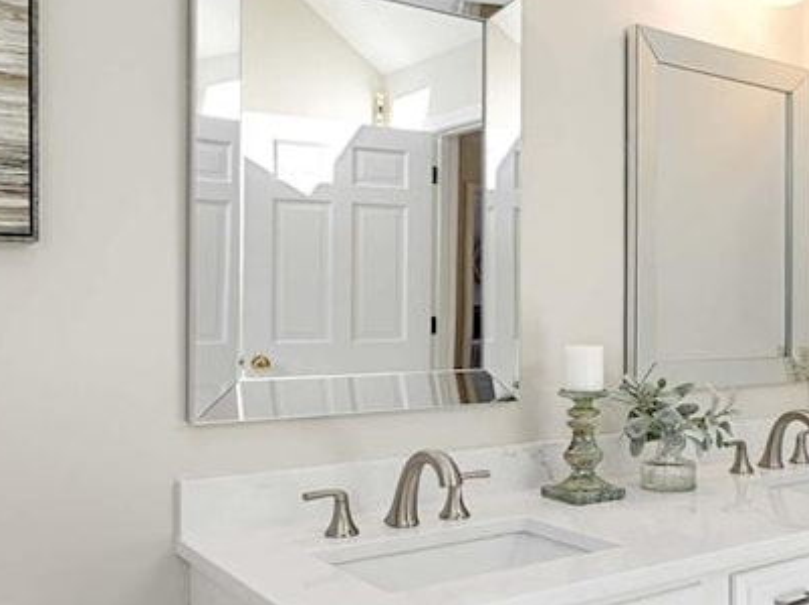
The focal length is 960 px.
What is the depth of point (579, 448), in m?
1.938
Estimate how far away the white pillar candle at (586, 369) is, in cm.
193.9
